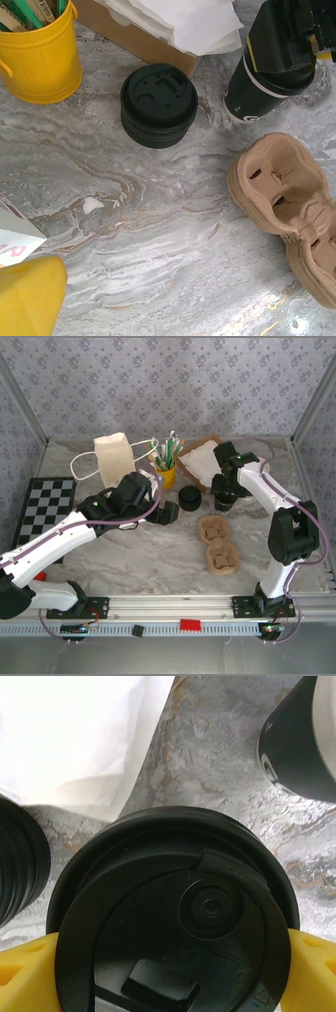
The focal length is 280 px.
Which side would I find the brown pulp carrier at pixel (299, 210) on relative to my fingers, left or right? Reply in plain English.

In this image, the brown pulp carrier at pixel (299, 210) sits on the gripper's right.

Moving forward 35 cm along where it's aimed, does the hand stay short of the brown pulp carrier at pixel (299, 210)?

No.

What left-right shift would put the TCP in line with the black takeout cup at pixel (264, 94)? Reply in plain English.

The side-to-side move that centers the gripper on the black takeout cup at pixel (264, 94) is 7 cm to the right.

